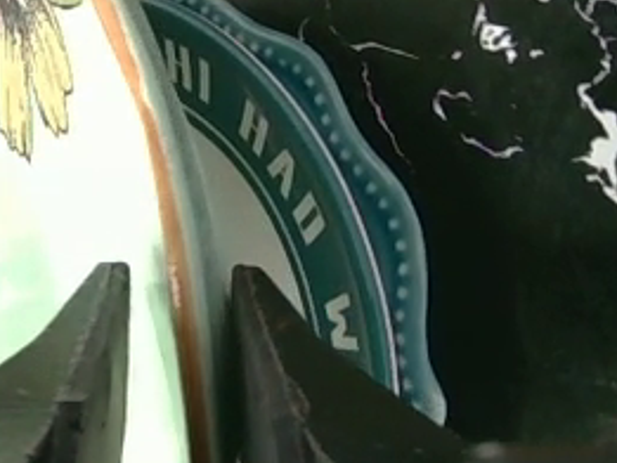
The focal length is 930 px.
- Given the point at (x=566, y=407) and the point at (x=74, y=402), return the one closer to the camera.
- The point at (x=74, y=402).
- Please determine how far apart the point at (x=74, y=402) and the point at (x=433, y=357) are. Use millimeters.
- 135 mm.
- Tell me the distance between the camera and the point at (x=601, y=261). Use millimeters.
- 195 mm.
